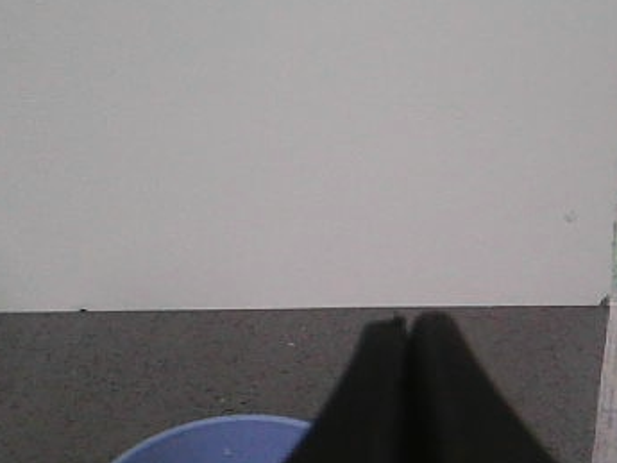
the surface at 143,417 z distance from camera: 50.0 centimetres
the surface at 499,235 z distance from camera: 60.5 centimetres
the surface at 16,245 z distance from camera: 61.1 centimetres
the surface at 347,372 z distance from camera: 9.9 centimetres
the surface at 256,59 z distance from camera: 57.3 centimetres
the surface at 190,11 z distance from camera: 56.0 centimetres
